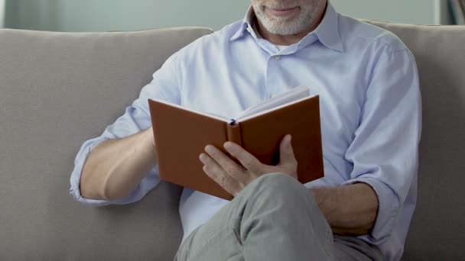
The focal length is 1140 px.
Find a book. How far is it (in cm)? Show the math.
Position in the image: (239, 130)
Endpoints: (156, 146), (320, 127)
Apparent size = √((320 - 156)² + (146 - 127)²) = 165 px
True size ≈ 28.0 cm
Distance = focal length · true size / apparent size = 1140 · 28.0 / 165 = 193.5 cm
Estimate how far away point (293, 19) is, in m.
2.267
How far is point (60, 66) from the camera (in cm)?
240.2
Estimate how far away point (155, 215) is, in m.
2.313
